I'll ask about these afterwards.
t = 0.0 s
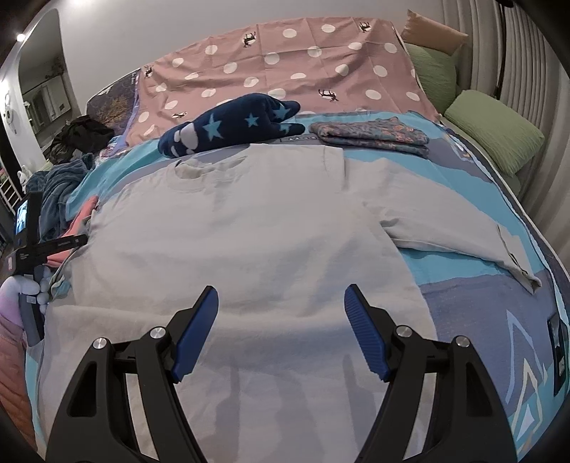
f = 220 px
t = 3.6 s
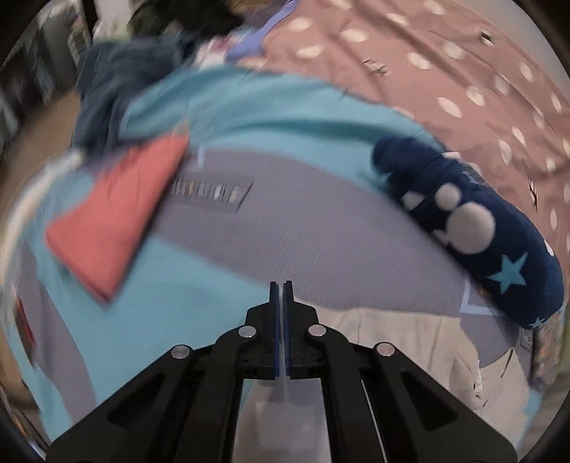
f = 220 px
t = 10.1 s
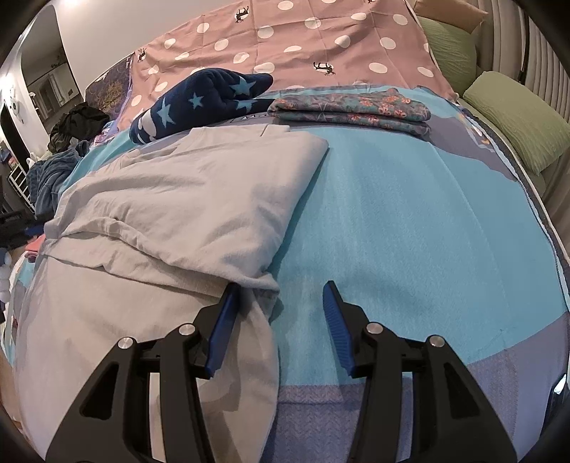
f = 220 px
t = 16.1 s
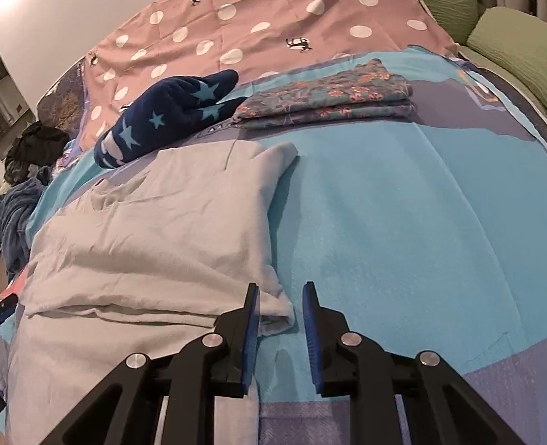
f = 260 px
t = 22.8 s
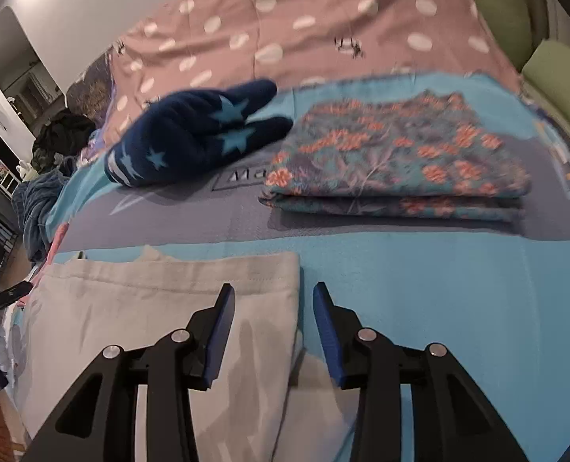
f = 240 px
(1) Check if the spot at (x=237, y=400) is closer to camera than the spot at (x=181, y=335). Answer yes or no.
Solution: no
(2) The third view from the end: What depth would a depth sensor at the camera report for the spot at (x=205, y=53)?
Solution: 68.7 cm
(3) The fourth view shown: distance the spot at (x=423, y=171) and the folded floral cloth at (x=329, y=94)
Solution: 13.7 cm
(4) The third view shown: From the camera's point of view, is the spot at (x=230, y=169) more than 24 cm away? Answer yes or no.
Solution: no
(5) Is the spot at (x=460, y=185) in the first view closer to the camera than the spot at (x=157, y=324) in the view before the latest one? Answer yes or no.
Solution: no
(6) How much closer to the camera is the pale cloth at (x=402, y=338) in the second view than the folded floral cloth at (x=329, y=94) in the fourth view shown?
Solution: 11.8 cm
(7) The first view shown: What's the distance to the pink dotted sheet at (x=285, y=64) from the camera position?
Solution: 78.9 cm
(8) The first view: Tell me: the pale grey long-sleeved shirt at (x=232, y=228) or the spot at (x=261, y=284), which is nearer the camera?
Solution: the spot at (x=261, y=284)
